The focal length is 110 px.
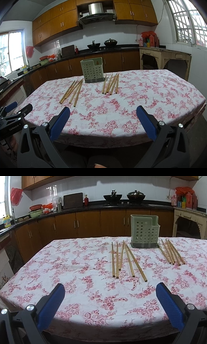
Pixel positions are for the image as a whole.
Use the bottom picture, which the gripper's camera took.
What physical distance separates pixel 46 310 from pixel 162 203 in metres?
2.41

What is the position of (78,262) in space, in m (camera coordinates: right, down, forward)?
(-0.094, 0.011, 0.410)

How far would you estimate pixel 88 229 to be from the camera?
166.0cm

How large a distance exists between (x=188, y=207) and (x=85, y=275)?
7.265 feet

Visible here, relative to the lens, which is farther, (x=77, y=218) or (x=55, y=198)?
(x=55, y=198)

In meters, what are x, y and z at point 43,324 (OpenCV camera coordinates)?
(-0.049, 0.053, 0.068)

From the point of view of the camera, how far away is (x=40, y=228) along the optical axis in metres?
1.71

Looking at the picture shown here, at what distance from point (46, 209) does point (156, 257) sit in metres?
2.33

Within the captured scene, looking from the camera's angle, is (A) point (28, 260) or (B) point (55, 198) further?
(B) point (55, 198)

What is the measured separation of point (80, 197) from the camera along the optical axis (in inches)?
73.83

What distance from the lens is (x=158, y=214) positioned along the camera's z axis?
4.663 ft

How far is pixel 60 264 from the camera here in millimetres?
404

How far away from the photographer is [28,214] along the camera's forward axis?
1.95 m

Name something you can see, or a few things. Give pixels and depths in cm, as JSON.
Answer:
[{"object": "table", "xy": [79, 298], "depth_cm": 26.0}, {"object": "holder", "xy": [144, 233], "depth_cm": 44.9}]

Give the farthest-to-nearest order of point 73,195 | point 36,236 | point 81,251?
point 73,195 → point 36,236 → point 81,251

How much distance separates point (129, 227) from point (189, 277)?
142.7 centimetres

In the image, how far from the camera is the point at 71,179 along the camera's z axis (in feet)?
5.66

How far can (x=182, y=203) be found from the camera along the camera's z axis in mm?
1514
